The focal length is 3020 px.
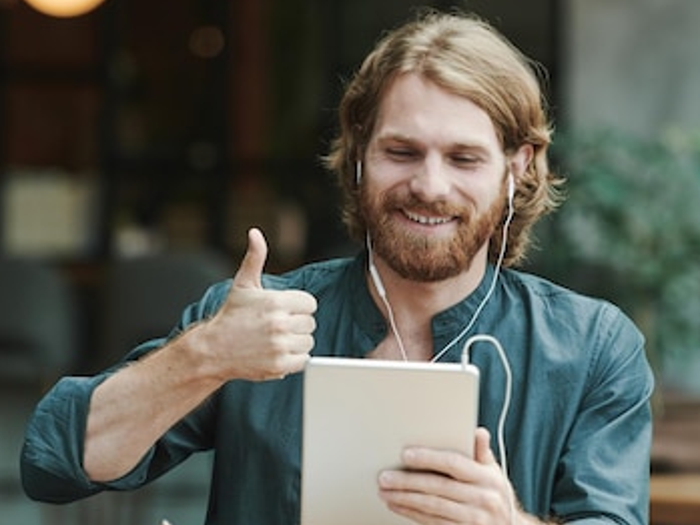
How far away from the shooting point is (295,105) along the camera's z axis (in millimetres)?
13995

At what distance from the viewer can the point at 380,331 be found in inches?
134

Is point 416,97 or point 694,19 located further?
point 694,19

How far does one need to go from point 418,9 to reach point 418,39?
1.40 ft

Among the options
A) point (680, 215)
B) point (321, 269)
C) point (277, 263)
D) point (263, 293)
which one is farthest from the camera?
point (277, 263)

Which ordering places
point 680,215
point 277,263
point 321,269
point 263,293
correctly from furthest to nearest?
point 277,263 → point 680,215 → point 321,269 → point 263,293

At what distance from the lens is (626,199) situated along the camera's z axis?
1015cm

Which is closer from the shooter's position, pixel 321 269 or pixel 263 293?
pixel 263 293

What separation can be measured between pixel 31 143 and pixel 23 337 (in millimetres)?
2407

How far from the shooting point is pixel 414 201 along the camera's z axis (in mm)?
3252

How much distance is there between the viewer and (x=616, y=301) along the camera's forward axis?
9880 mm

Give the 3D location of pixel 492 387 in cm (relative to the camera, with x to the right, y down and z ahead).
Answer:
(16, 14, 330)

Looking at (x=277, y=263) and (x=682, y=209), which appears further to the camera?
(x=277, y=263)

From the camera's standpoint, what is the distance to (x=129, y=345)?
11.5 m

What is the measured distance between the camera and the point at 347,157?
366 centimetres

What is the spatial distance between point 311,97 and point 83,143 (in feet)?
3.55

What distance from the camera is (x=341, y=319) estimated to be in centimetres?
343

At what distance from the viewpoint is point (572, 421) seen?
3.27 m

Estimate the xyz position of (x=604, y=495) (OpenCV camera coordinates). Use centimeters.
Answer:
(27, 24, 315)

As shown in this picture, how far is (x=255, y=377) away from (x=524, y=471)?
0.43 meters

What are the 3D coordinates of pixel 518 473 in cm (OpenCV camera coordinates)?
(18, 23, 324)

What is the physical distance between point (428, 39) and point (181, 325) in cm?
43

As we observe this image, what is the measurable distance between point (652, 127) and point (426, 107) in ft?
30.8
